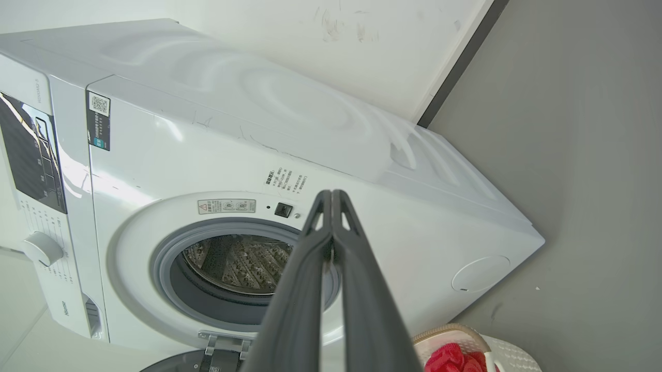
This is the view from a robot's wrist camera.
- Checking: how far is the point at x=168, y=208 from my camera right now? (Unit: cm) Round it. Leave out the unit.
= 36
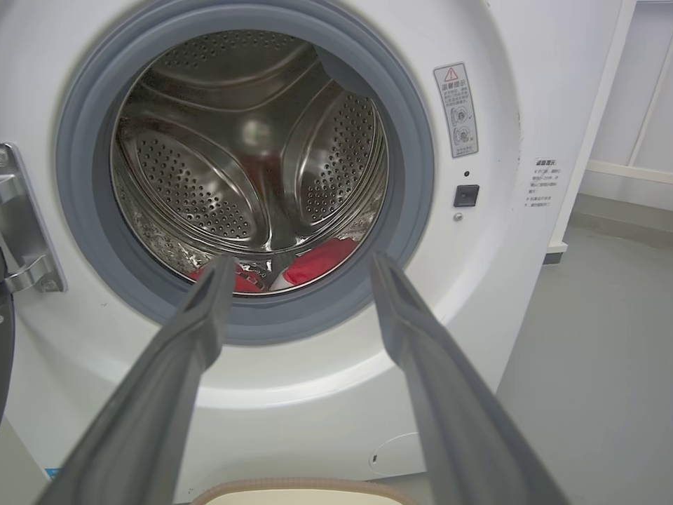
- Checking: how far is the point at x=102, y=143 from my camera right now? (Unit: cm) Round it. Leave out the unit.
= 28
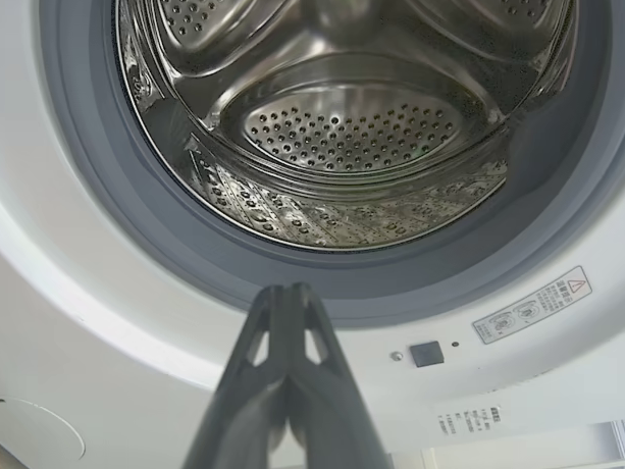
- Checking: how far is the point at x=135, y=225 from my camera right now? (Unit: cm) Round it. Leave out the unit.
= 35
